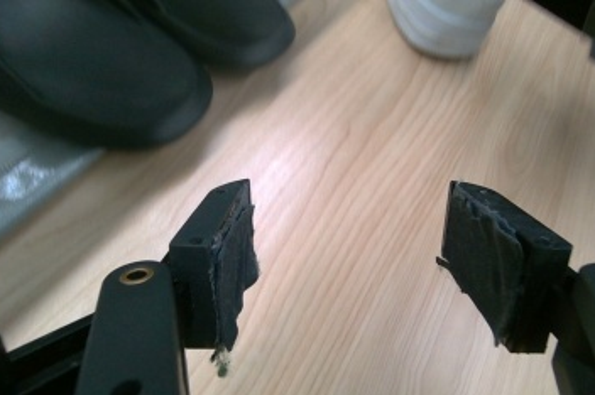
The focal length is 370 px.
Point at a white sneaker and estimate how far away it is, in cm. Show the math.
Position in the image: (443, 26)
Opposite edges: (399, 28), (489, 28)
Apparent span = 489 − 399 = 90 px
Actual span ≈ 7.7 cm
Distance from the camera = focal length × actual span ÷ apparent span = 370 × 7.7 ÷ 90 = 31.7 cm
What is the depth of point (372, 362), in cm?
20.4
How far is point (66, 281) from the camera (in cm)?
18.4
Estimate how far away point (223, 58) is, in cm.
23.2
